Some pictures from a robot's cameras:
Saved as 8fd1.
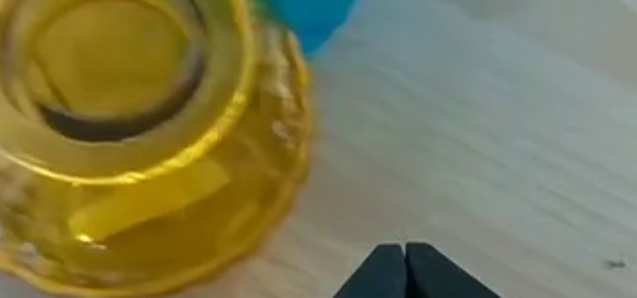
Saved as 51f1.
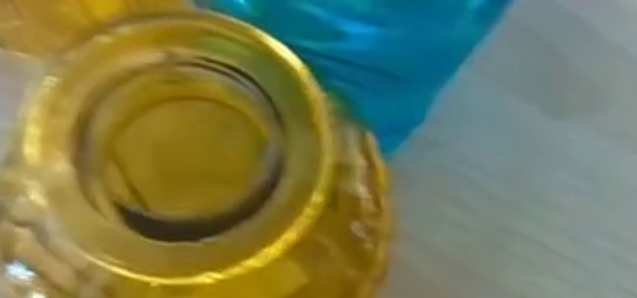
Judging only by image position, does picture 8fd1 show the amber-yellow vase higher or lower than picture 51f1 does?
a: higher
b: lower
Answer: a
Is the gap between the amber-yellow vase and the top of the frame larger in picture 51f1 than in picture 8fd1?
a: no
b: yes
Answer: b
